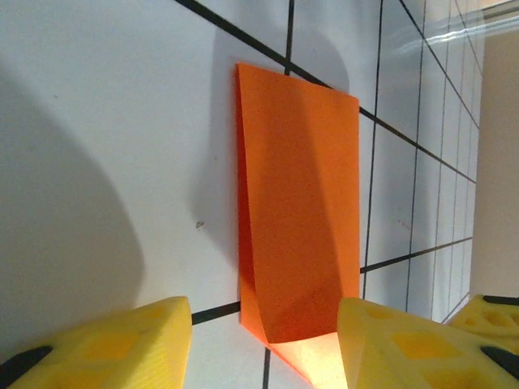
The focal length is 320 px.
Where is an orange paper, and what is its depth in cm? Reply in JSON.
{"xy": [298, 126], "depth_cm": 13.6}
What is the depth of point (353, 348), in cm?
8.0
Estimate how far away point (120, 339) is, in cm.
7.2
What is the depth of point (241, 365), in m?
0.124
